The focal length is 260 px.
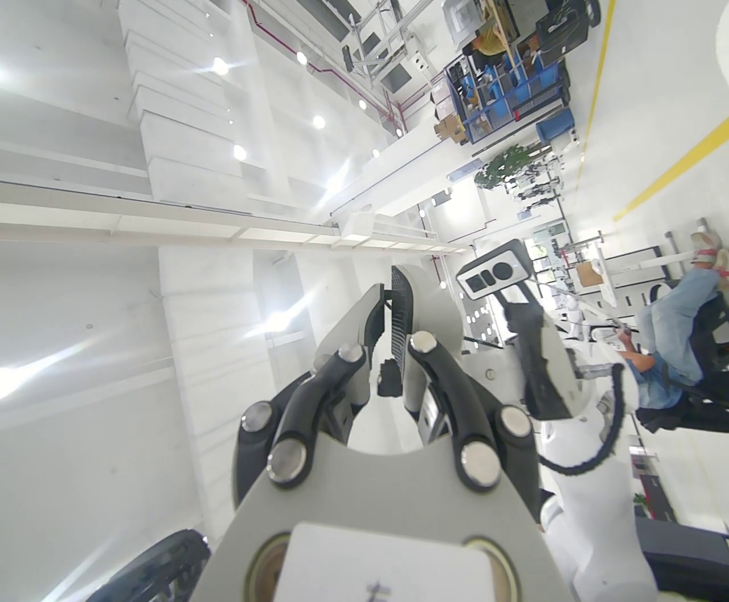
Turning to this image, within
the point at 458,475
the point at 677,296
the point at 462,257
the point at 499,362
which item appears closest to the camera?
the point at 458,475

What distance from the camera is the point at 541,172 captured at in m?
5.973

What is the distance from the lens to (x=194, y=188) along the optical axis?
12.848ft

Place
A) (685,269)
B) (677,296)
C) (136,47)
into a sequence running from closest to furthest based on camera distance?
(677,296)
(685,269)
(136,47)

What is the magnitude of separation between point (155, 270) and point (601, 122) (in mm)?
6441

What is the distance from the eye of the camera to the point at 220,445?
12.693ft

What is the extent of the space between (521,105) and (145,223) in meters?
6.042

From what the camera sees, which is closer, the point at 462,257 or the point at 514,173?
the point at 514,173

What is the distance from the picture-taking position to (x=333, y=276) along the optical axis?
596.7 cm

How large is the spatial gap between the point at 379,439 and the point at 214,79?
22.754ft

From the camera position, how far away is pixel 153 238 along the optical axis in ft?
12.509

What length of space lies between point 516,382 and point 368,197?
6.403 m

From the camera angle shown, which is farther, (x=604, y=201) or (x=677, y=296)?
(x=604, y=201)

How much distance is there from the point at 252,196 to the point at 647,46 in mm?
5258

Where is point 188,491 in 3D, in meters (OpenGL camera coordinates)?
(-2.812, -2.979, -3.596)

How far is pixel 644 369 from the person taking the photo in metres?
1.693

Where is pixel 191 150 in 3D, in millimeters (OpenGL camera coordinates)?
(-3013, 2025, -3911)

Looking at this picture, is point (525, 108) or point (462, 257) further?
point (462, 257)

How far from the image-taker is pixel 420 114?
676.0 cm

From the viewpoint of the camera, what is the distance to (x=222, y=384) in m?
4.053

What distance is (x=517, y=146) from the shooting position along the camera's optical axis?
4.951 metres

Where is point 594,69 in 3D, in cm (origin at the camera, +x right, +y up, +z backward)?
(228.8, 233.4, -278.5)

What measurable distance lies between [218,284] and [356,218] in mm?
3037
